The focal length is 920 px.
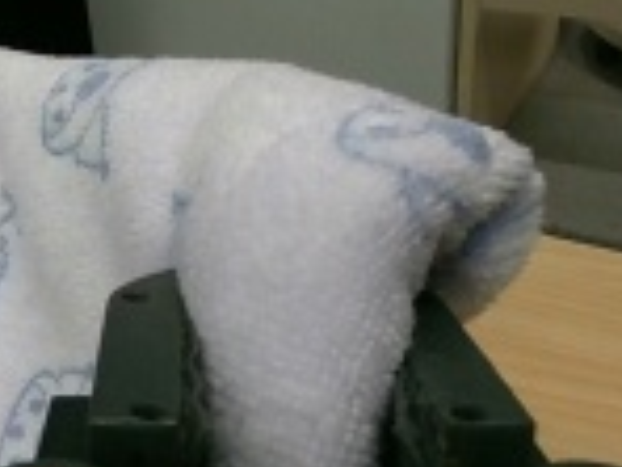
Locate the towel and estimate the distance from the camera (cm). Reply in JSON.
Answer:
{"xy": [300, 355], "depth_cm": 8.7}

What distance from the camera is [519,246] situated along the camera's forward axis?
0.356ft

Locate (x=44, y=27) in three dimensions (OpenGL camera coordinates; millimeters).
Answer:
(-433, 333, -1452)

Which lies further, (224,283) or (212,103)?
(212,103)

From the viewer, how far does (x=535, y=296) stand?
1.580 ft

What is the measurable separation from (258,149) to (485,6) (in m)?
1.433

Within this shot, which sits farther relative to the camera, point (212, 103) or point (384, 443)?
point (212, 103)

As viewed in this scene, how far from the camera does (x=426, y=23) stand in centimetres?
148.7

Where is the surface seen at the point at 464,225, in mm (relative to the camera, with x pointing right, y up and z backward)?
(15, 1, -98)

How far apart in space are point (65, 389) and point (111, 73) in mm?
62

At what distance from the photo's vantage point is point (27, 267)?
0.416 feet

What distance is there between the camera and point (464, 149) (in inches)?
3.75

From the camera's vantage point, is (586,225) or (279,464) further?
(586,225)

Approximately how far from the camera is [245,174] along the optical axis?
0.319 ft

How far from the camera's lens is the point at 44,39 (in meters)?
1.461

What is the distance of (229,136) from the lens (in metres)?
0.110

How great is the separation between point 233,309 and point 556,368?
1.222 feet

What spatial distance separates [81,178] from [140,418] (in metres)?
0.065
